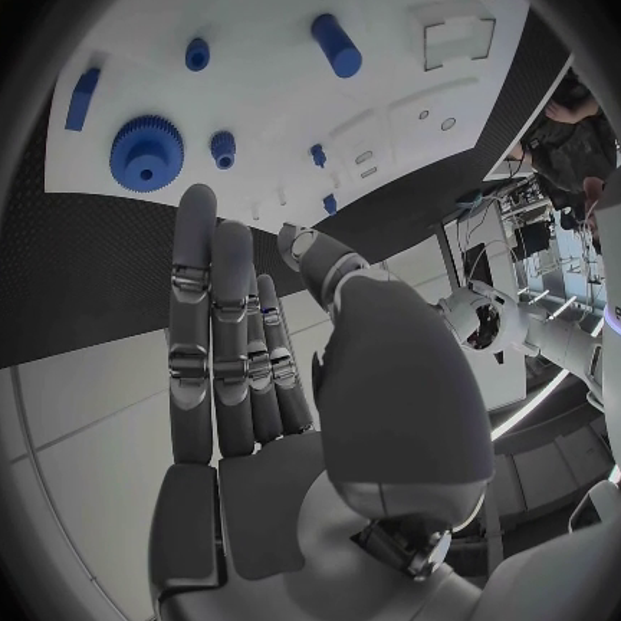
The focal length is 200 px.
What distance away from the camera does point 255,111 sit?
0.420 ft

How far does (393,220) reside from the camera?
54.4cm

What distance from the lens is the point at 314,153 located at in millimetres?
193

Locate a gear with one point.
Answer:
(147, 150)

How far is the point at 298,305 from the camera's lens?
1.422m

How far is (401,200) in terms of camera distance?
41.7cm

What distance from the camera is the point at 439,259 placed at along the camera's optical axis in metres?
1.207

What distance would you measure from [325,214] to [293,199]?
10.3cm

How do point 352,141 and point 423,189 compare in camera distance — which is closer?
point 352,141

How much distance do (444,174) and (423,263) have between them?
1094mm

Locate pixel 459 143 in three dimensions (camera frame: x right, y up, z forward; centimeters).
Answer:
(23.2, 21.8, 21.0)

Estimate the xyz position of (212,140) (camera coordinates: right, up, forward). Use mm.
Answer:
(-87, 121, 135)

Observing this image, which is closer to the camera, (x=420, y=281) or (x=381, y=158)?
(x=381, y=158)

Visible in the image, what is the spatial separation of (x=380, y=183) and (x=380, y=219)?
8.27 inches

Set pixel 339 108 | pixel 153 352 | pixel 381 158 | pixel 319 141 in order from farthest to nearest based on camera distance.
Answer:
pixel 153 352
pixel 381 158
pixel 319 141
pixel 339 108

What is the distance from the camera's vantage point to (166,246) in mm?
241

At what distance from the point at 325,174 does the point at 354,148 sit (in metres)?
0.055

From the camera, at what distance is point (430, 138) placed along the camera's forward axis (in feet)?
0.653
